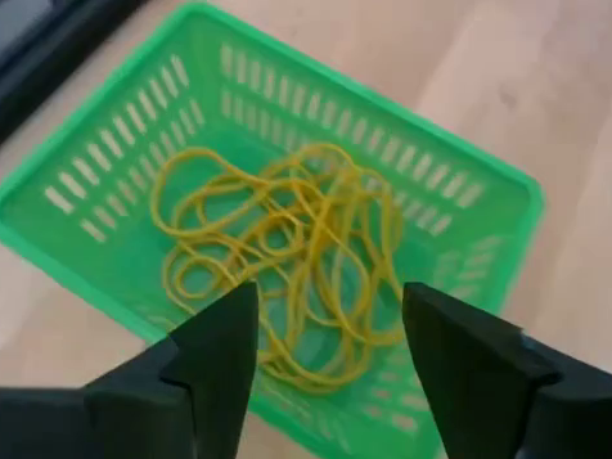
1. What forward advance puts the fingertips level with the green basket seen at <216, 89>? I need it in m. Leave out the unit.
0.096
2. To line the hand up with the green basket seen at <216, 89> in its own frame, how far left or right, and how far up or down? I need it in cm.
4.4 to the left and 5.3 up
